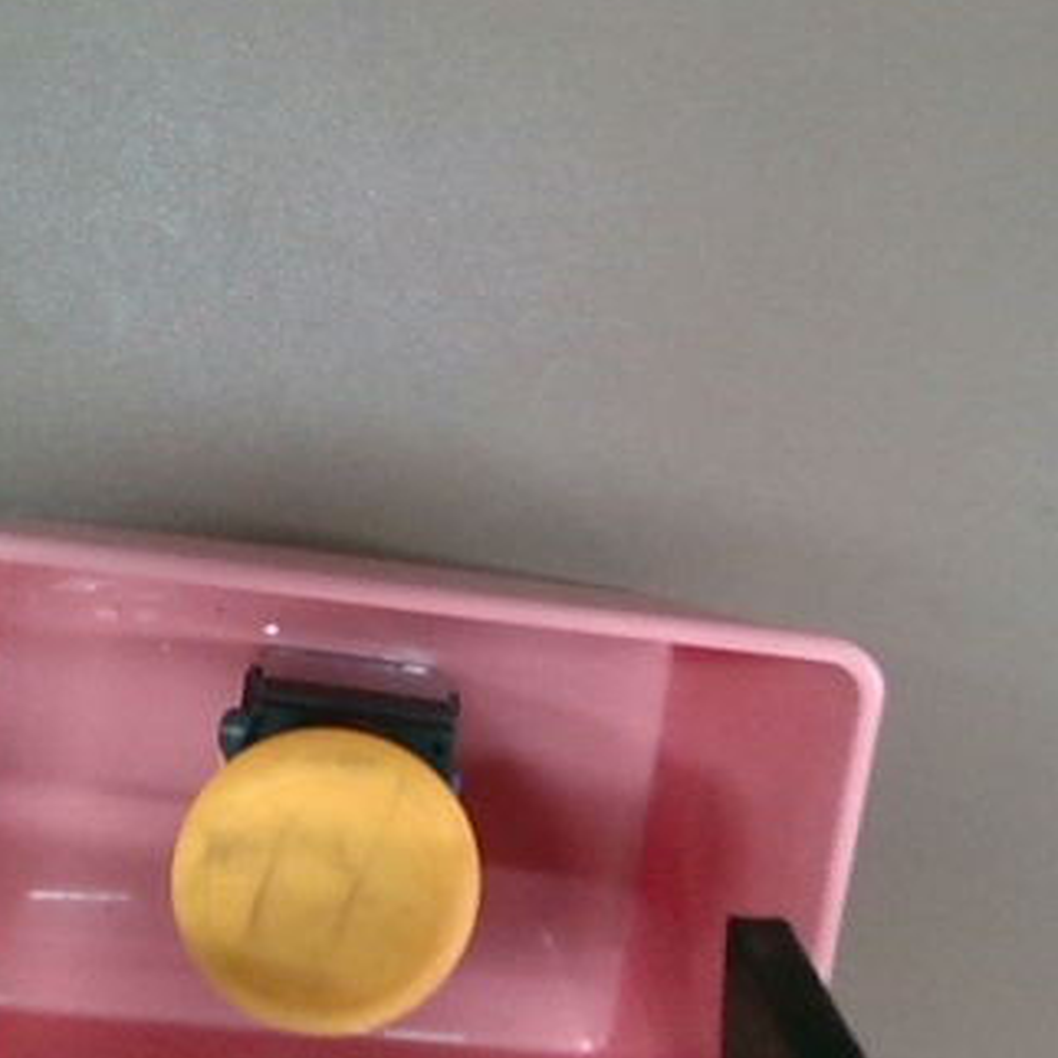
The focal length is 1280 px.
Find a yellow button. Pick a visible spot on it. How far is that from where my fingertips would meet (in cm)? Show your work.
Where the fingertips would meet: at (361, 947), depth ≈ 16.4 cm
Yellow button: at (330, 878), depth ≈ 15.8 cm
Ahead = object depth - fingertip depth = 15.8 - 16.4 = -0.6 cm
Right of the fingertips ≈ -0.4 cm
Down from the fingertips ≈ -1.1 cm
Total distance = √(ahead² + right² + down²) = √((-0.6)² + (-0.4)² + (-1.1)²) = 1.3 cm
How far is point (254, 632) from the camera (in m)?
0.235
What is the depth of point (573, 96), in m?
0.235
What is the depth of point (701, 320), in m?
0.242
